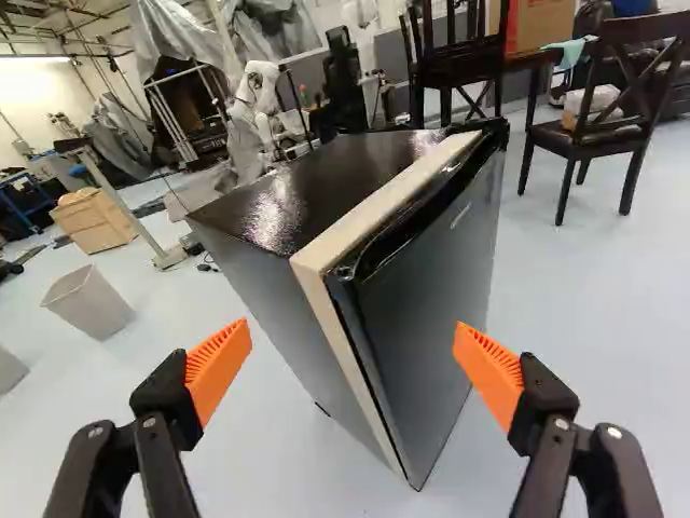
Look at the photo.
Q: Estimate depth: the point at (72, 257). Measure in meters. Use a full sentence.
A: The estimated depth of the point at (72, 257) from the camera is 2.90 m.
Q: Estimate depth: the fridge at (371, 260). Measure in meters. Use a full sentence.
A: The estimated depth of the fridge at (371, 260) from the camera is 0.26 m.
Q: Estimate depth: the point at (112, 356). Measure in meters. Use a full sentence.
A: The estimated depth of the point at (112, 356) from the camera is 1.39 m.
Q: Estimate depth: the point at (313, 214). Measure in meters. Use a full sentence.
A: The estimated depth of the point at (313, 214) from the camera is 0.35 m.
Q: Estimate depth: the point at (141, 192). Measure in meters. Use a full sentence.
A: The estimated depth of the point at (141, 192) from the camera is 4.84 m.
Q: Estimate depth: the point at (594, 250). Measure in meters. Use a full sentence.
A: The estimated depth of the point at (594, 250) from the camera is 1.22 m.
